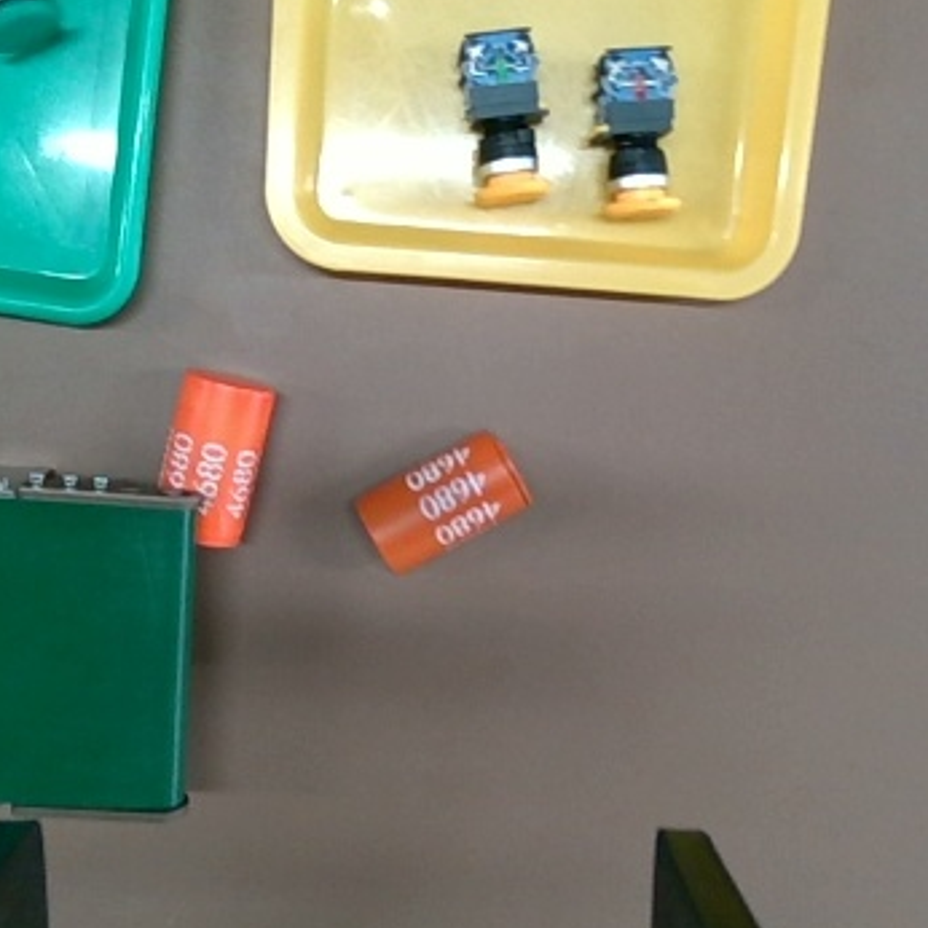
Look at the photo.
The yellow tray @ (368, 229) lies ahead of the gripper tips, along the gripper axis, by 377 mm.
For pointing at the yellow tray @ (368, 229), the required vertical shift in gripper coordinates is up.
